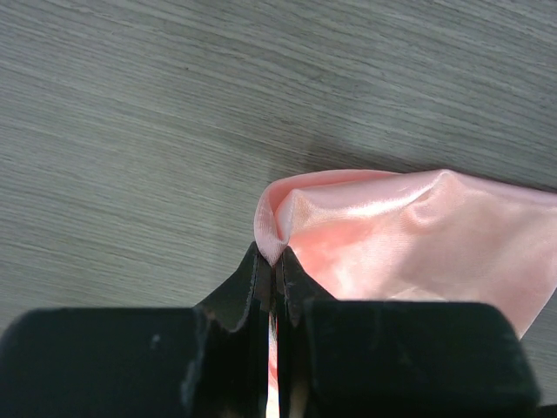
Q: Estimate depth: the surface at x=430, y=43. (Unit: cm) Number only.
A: 16.4
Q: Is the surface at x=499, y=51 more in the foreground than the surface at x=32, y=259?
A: Yes
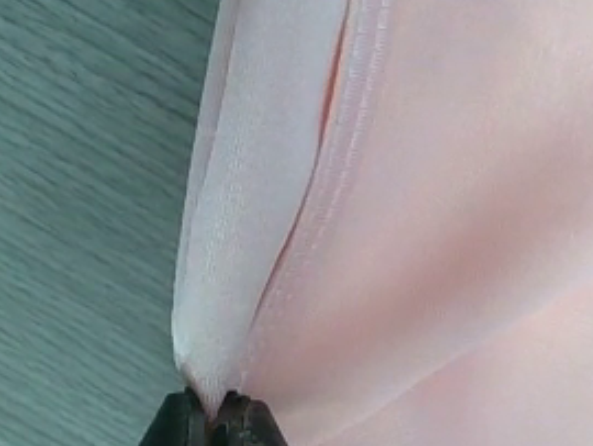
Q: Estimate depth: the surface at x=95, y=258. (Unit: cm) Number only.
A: 18.9
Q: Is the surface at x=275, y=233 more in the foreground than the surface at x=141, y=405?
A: Yes
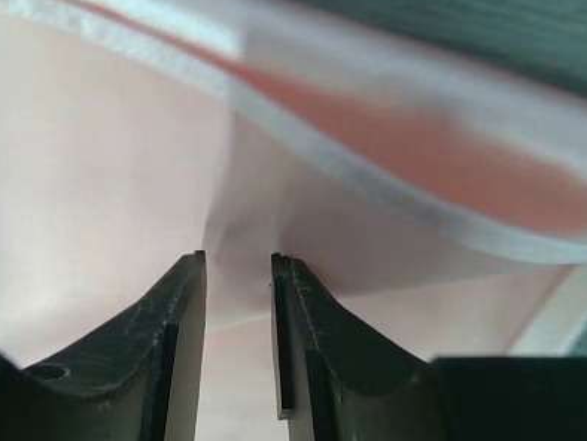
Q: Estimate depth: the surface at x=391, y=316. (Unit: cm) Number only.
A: 15.9
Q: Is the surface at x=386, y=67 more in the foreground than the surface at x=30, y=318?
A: Yes
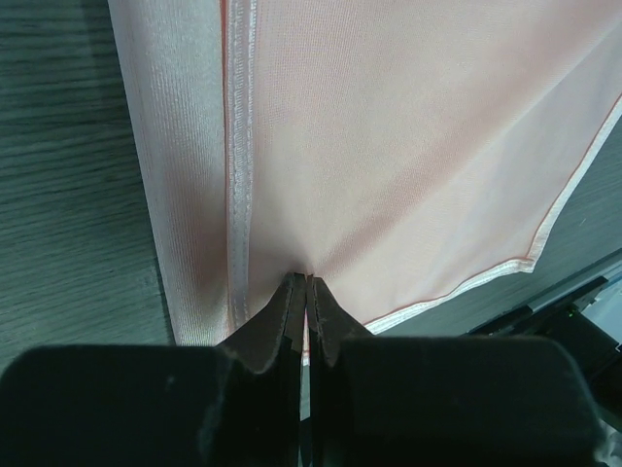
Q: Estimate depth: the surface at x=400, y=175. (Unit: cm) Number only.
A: 14.6
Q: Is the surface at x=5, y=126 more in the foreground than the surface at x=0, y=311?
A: Yes
